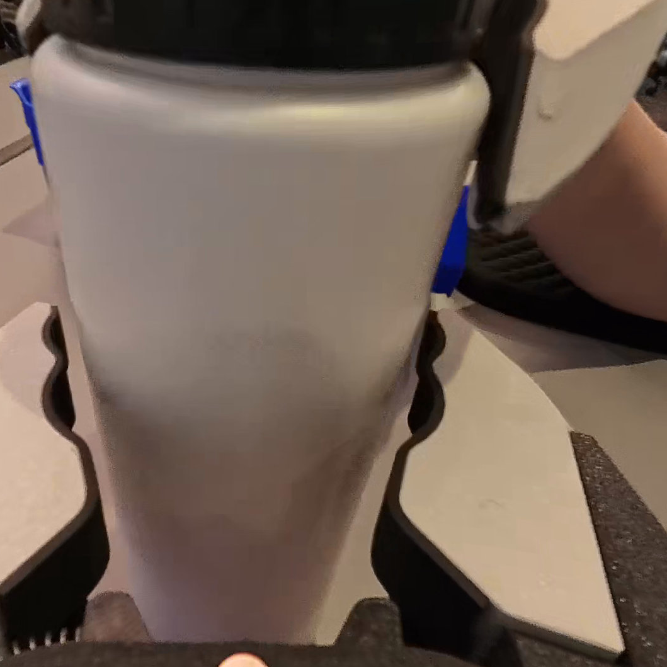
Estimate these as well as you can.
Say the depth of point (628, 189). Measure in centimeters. Roughly 29.5 centimeters.
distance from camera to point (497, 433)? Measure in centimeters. It's 9.2 centimeters away.
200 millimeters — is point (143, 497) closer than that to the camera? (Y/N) Y
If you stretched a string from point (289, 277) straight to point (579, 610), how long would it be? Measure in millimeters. About 54 millimeters, straight-line.
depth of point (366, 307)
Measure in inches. 3.1 inches, roughly.
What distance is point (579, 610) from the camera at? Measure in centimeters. It's roughly 6.7 centimeters from the lens.
